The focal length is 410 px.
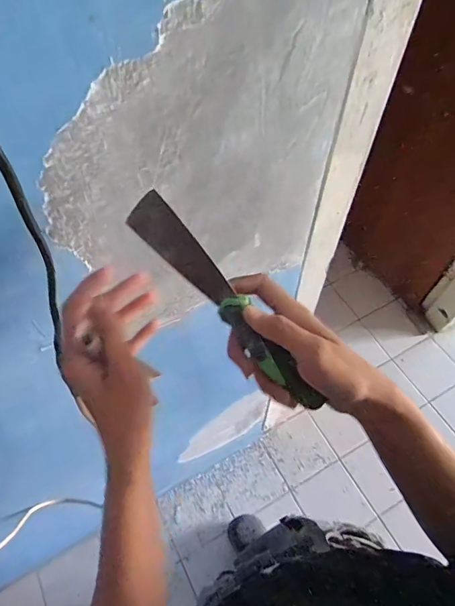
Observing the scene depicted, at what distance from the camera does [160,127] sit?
269 millimetres

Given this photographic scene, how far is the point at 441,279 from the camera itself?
1.465 metres

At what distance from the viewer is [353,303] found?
5.533ft

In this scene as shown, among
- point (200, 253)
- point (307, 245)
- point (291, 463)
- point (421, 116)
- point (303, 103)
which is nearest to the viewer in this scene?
point (200, 253)

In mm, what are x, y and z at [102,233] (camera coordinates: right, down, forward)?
(-97, -54, 315)

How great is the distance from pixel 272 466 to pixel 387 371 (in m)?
0.569

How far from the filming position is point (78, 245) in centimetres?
31.3

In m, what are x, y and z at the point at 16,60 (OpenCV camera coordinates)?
(-0.103, -0.119, 0.199)

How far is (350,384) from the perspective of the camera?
0.905ft

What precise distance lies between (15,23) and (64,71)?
2.9 centimetres

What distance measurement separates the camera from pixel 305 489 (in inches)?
52.96

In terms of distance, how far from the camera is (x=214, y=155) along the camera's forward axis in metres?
0.311

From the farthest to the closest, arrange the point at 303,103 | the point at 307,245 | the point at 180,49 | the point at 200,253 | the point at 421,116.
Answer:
the point at 421,116 → the point at 307,245 → the point at 303,103 → the point at 200,253 → the point at 180,49

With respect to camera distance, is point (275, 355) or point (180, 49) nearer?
point (180, 49)

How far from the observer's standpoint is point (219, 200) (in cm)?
35.4

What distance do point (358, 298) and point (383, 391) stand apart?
146.1 centimetres

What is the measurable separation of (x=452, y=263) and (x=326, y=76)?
1.284 m

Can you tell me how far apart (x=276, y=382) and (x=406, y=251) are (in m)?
1.389

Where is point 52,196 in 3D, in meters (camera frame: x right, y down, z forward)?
(-0.115, -0.070, 0.267)

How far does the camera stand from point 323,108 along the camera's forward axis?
33.0 centimetres

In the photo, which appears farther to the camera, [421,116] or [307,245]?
[421,116]

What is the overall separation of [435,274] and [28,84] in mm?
1525

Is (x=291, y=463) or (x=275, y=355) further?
(x=291, y=463)
